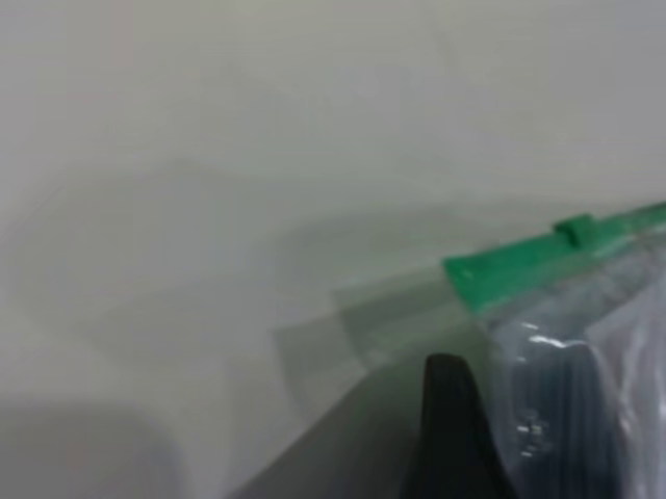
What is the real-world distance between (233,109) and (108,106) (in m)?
0.03

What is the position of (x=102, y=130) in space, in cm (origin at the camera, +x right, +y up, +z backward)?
(-4.6, 2.5, -12.6)

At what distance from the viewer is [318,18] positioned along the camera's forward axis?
0.18 m

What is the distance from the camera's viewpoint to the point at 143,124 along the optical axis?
132 mm

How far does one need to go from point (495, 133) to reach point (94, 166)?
0.13m

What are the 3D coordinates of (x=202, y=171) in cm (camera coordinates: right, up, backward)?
(-3.0, 1.9, -13.7)

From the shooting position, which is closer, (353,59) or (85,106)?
(85,106)

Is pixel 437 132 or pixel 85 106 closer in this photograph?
pixel 85 106

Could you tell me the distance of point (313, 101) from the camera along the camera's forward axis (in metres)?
0.17

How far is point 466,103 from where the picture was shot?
21.0 centimetres

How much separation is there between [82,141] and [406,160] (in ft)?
0.30

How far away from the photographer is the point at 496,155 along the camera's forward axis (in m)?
0.20

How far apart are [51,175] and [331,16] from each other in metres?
0.10

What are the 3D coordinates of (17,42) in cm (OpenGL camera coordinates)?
(-6.1, 4.1, -12.1)

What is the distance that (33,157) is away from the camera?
116 mm

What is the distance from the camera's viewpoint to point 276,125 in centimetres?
15.6

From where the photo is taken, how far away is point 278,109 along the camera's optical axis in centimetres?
15.8

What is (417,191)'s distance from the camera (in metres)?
0.18

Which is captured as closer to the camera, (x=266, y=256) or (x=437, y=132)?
(x=266, y=256)

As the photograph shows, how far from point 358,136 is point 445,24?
6.9 cm

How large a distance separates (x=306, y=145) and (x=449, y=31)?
0.09 m
